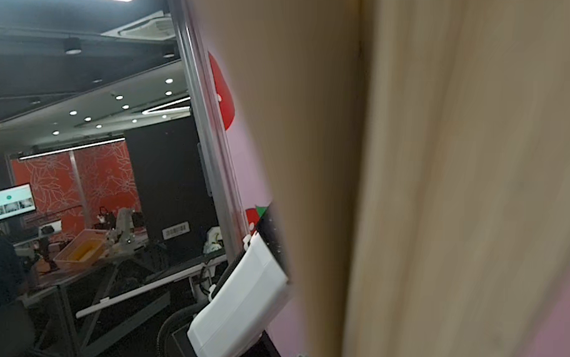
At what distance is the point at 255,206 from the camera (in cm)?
84.2

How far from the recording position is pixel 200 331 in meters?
0.49

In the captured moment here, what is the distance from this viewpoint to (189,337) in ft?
1.64

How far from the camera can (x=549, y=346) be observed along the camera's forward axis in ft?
2.02

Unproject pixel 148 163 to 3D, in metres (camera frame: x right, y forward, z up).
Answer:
(-0.265, 0.942, 0.037)

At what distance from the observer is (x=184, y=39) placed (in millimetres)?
810

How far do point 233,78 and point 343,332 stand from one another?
38mm

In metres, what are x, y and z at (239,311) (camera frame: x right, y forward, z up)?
(-0.037, 0.446, -0.115)

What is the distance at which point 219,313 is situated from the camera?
1.521ft

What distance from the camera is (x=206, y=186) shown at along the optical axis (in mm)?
987

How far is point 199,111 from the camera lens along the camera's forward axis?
82.5cm

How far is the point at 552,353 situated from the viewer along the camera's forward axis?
24.25 inches

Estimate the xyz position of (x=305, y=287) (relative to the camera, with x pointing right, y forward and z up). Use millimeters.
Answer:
(4, 65, -14)
